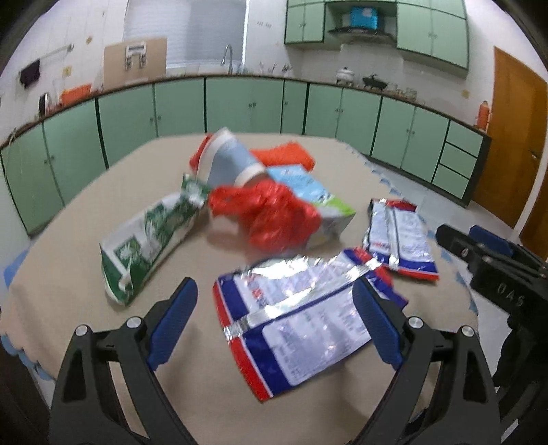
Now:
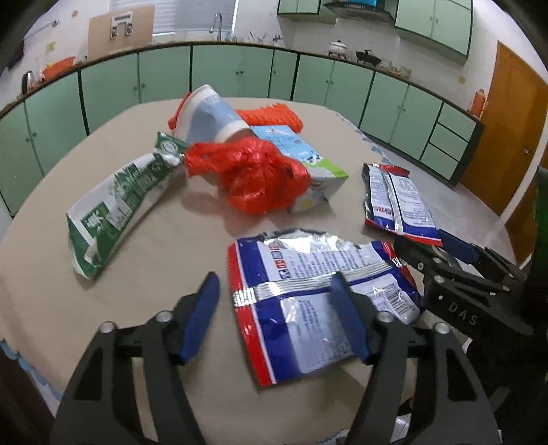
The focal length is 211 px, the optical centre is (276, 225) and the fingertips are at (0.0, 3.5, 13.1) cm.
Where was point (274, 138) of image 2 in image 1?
[288, 179]
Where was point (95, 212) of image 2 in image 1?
[126, 245]
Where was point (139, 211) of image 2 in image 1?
[168, 246]
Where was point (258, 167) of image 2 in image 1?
[274, 210]
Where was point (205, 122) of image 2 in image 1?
[225, 165]
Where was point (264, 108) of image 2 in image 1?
[278, 148]
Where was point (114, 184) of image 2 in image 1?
[145, 221]
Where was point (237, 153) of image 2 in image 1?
[256, 197]
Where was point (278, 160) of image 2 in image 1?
[292, 203]
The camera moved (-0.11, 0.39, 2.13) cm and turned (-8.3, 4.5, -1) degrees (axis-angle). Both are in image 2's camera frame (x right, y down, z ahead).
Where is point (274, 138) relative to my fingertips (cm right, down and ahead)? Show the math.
Match in image 1: (288, 179)
Lens distortion: small
Corrected for the turn = (288, 179) rotated by (8.3, -4.5, 1) degrees = (273, 146)
Disparity in y = 146 - 138 = 8 px, too small to triangulate
Depth: about 21.3 cm
Right of the camera: about -0.2 cm
Down from the camera: about -9.3 cm
Offset = (right, down, depth) - fingertips = (-0.2, -9.3, 21.3) - (0.0, 3.5, 13.1) = (-0.2, -12.8, 8.2) cm
Would the fingertips close on that exact spot? no
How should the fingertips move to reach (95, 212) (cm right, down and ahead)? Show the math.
Match in image 1: (126, 245)
Lens distortion: too large to triangulate
Depth: about 11.6 cm
Right of the camera: about -13.8 cm
Down from the camera: about -0.9 cm
Offset = (right, down, depth) - fingertips = (-13.8, -0.9, 11.6) - (0.0, 3.5, 13.1) = (-13.8, -4.4, -1.5) cm
Would the fingertips close on that exact spot? no
